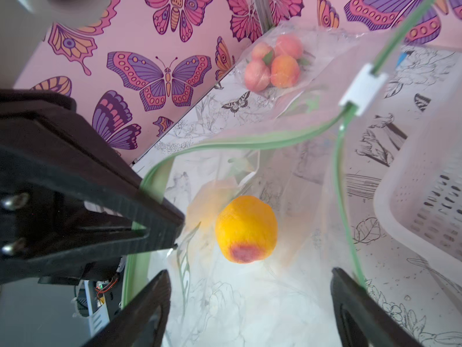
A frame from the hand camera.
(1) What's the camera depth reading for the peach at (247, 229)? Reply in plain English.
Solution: Estimated at 22 cm.
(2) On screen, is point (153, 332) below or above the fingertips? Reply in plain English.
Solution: In the photo, point (153, 332) is below the fingertips.
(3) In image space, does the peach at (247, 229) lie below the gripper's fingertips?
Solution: No.
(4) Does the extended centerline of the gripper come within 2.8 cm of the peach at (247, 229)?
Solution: No.
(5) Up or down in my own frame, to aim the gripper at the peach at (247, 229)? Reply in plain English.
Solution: Move down.
